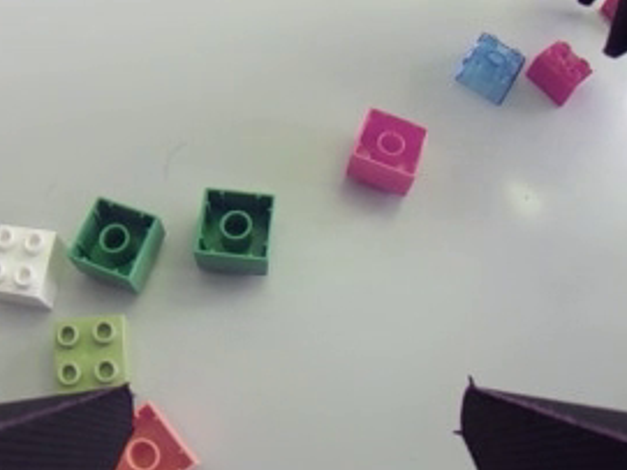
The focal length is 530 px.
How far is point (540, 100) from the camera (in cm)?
28.9
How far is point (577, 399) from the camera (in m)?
0.224
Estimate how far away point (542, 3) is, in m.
0.328
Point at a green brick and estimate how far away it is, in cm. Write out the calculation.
Pixel: (232, 244)
Edges: (198, 229), (270, 235)
Span in pixels = √((270 − 198)² + (235 − 229)²) = 72 px
Actual span ≈ 3.2 cm
Depth = focal length × actual span ÷ span in pixels = 530 × 3.2 ÷ 72 = 23.6 cm
